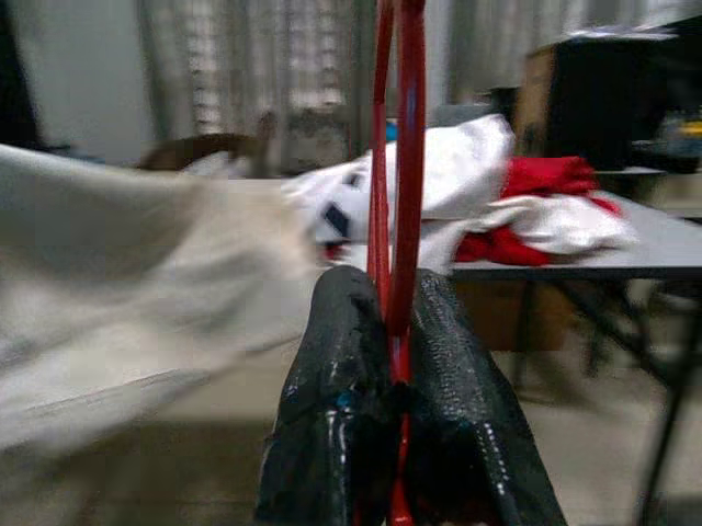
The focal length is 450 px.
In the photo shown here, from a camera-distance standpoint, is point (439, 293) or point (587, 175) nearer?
point (439, 293)

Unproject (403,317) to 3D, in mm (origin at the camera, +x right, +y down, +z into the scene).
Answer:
(8, 10, 69)

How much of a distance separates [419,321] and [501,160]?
54.3 cm

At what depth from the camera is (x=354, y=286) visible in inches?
2.98

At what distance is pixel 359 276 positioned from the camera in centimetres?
8.0

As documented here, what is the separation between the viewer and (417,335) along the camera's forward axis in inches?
2.70

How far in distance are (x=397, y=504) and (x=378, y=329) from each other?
25 millimetres

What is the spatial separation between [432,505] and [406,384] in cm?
1.7

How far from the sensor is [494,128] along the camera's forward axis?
0.604 meters

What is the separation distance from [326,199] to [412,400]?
50.6cm

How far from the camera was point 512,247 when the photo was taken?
0.569 m

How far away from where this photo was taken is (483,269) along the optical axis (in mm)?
558

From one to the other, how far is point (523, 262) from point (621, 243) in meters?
0.145

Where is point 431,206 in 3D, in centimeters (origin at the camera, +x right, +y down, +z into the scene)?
(10.0, -6.2, 55.4)

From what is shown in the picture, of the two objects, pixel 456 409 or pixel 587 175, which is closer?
pixel 456 409

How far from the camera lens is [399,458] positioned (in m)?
0.062

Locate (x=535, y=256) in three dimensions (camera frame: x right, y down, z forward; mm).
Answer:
(235, 1, 563)

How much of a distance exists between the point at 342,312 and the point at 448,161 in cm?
55.7

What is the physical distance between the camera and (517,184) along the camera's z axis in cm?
59.8

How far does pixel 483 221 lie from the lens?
1.871 feet
